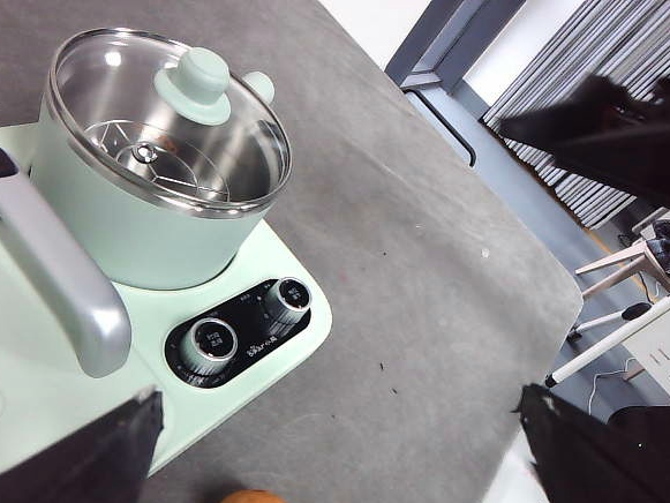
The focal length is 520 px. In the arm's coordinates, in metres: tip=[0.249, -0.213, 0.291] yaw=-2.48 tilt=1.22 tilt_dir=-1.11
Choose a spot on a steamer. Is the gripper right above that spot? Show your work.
Steamer: pixel (138, 231)
Going straight down, the gripper lands: below the picture
Offset right in the picture ≈ -0.065 m
Offset up in the picture ≈ 0.177 m
Picture right, in the arm's axes = (cos(yaw), sin(yaw)) = (cos(-2.48), sin(-2.48)) = (-0.789, -0.614)
Picture up, in the arm's axes = (-sin(yaw), cos(yaw)) = (0.614, -0.789)
Move = offset right × picture right + offset up × picture up = -0.065 × (-0.789, -0.614) + 0.177 × (0.614, -0.789) = (0.160, -0.100) m
Target = tip + move = (0.249, -0.213) + (0.160, -0.100) = (0.409, -0.313) m
Length of the move = √(0.160² + (-0.100)²) = 0.189 m
Lined up (within 0.02 m)? 0.189 ≥ 0.02, so no
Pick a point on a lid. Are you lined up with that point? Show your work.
Lid: pixel (170, 122)
Going straight down, the gripper lands: below the picture
Offset right in the picture ≈ -0.073 m
Offset up in the picture ≈ 0.250 m
Picture right, in the arm's axes = (cos(yaw), sin(yaw)) = (cos(-2.48), sin(-2.48)) = (-0.789, -0.614)
Picture up, in the arm's axes = (-sin(yaw), cos(yaw)) = (0.614, -0.789)
Move = offset right × picture right + offset up × picture up = -0.073 × (-0.789, -0.614) + 0.250 × (0.614, -0.789) = (0.211, -0.152) m
Target = tip + move = (0.249, -0.213) + (0.211, -0.152) = (0.460, -0.365) m
Length of the move = √(0.211² + (-0.152)²) = 0.260 m
Lined up (within 0.02 m)? 0.260 ≥ 0.02, so no
